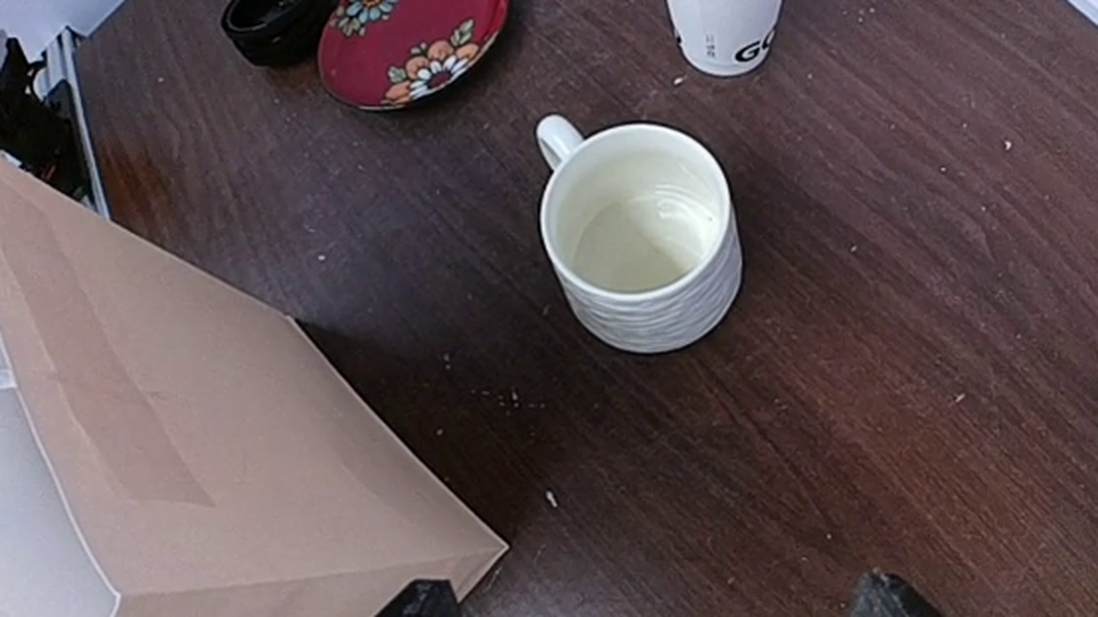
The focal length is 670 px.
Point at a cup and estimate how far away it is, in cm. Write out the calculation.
Location: (640, 234)
Opposite edges: (636, 126), (645, 353)
Apparent size = √((645 - 636)² + (353 - 126)²) = 227 px
True size ≈ 11.8 cm
Distance = focal length × true size / apparent size = 670 × 11.8 / 227 = 34.8 cm
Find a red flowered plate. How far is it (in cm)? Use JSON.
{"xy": [424, 16], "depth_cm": 47.5}
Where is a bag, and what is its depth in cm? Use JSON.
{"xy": [212, 513], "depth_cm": 14.3}
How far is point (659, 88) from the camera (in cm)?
43.4
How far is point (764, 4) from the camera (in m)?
0.366
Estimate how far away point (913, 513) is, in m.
0.324
